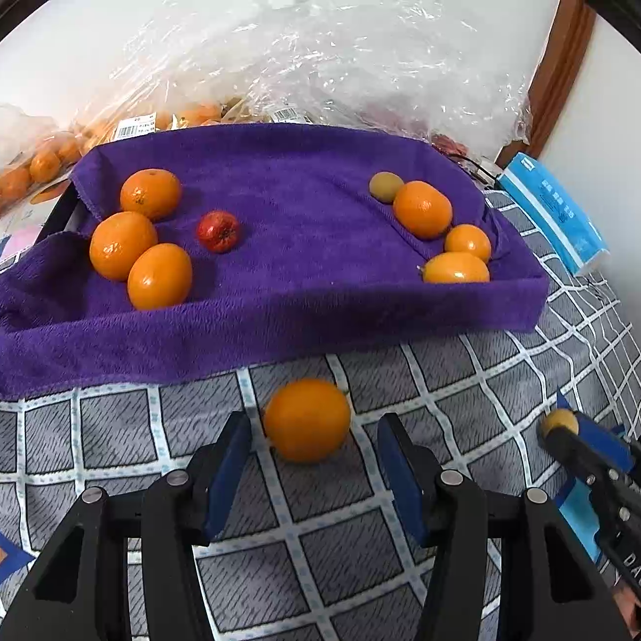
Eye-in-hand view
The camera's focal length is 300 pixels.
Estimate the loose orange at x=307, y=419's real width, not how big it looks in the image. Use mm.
33mm
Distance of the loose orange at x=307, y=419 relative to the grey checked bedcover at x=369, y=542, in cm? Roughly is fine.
It's about 6cm.
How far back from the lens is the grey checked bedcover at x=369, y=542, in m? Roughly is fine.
Roughly 0.10m from the viewpoint.
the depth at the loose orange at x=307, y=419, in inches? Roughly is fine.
Roughly 4in from the viewpoint.
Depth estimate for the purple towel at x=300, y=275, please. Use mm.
Around 166mm.
